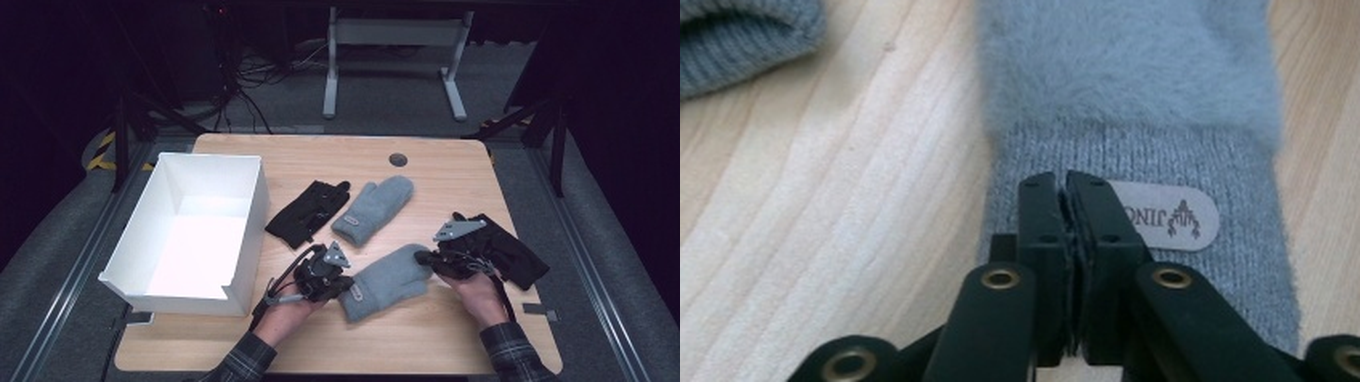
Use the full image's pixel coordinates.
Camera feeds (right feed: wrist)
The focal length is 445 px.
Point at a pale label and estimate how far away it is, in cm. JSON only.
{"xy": [1162, 215], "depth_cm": 11.2}
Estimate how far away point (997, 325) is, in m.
0.065
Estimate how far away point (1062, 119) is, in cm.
12.4
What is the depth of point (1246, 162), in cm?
12.8
